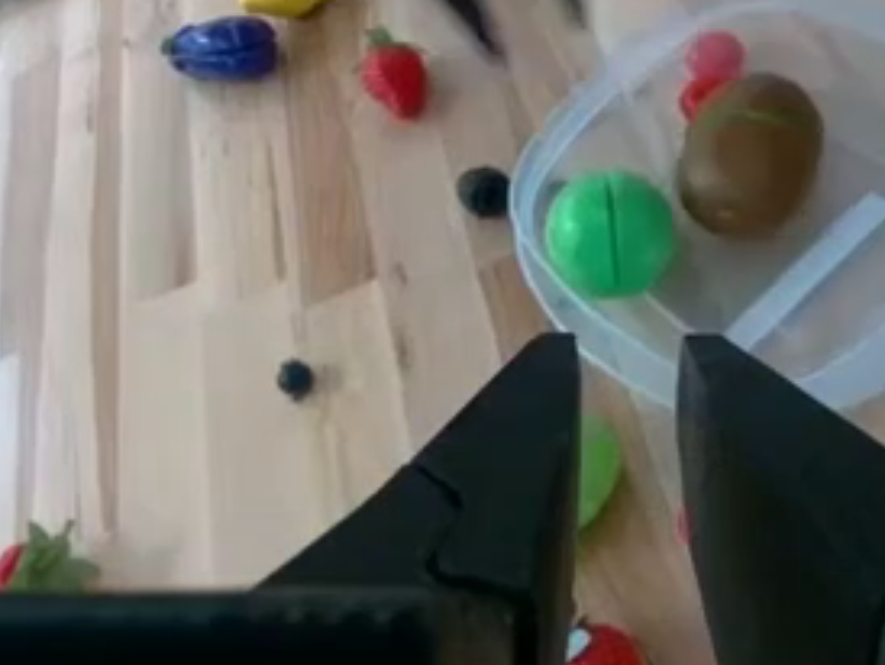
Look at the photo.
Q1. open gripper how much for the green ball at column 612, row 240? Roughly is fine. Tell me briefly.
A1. Around 5 cm, I'd say.

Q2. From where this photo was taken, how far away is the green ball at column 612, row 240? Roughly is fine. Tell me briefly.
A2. Somewhere near 37 cm.

